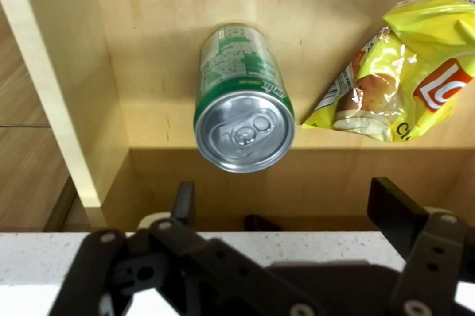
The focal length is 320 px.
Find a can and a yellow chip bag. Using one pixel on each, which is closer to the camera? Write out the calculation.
Can: pixel (243, 122), depth: about 17.2 cm
Yellow chip bag: pixel (387, 100), depth: about 22.4 cm
Compare the depths: 17.2 < 22.4
Answer: can
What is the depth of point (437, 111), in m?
0.20
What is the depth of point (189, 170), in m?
0.33
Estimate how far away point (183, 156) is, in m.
0.31
